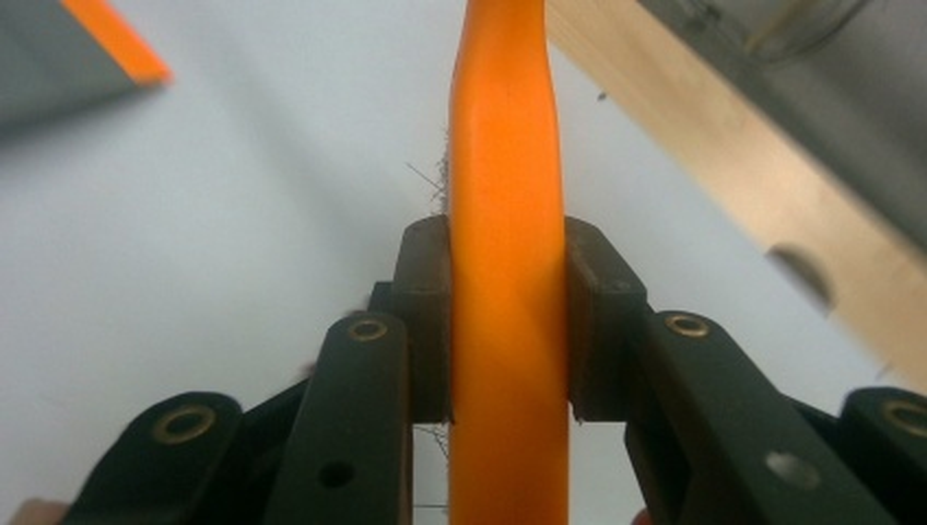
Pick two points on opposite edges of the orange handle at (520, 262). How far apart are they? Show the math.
Real span ≈ 2.0 cm
Endpoints: (453, 262), (562, 262)
Span in the image = 562 − 453 = 109 px
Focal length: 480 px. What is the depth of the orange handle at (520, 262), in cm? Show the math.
Distance from the camera = focal length × real span / span in the image = 480 × 2.0 / 109 = 8.8 cm
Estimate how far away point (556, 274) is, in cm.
8.6
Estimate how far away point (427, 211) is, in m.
0.222
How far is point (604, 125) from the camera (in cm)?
25.9
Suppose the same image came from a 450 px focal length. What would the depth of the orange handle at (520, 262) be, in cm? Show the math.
Distance from the camera = focal length × real span / span in the image = 450 × 2.0 / 109 = 8.3 cm
